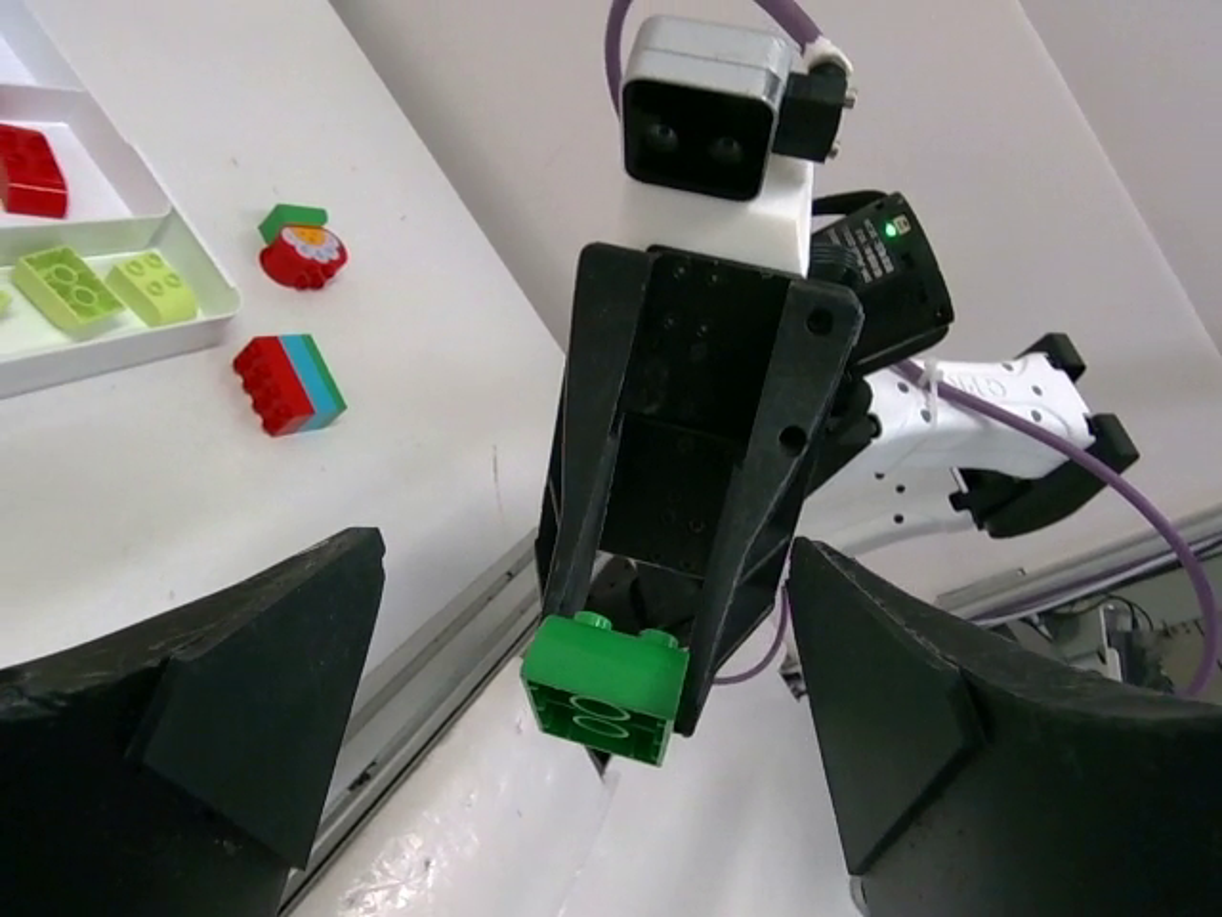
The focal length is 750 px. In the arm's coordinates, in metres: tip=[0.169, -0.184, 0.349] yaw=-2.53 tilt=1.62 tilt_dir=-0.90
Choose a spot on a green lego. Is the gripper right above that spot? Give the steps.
Green lego: pixel (608, 692)
Spot straight below the gripper: (8, 876)
Gap right in the image ≈ 0.022 m
Gap up in the image ≈ -0.018 m, after correcting for the viewing angle (in raw pixels, the point is above the landing spot)
Image right, in the arm's axes = (cos(yaw), sin(yaw)) = (cos(-2.53), sin(-2.53)) = (-0.819, -0.574)
Image up, in the arm's axes = (-sin(yaw), cos(yaw)) = (0.574, -0.819)
Move = gap right × image right + gap up × image up = 0.022 × (-0.819, -0.574) + (-0.018) × (0.574, -0.819) = (-0.028, 0.002) m
Target = tip + move = (0.169, -0.184) + (-0.028, 0.002) = (0.141, -0.182) m
Distance to move = √((-0.028)² + 0.002²) = 0.028 m
Lined up (within 0.02 m)? 0.028 ≥ 0.02, so no
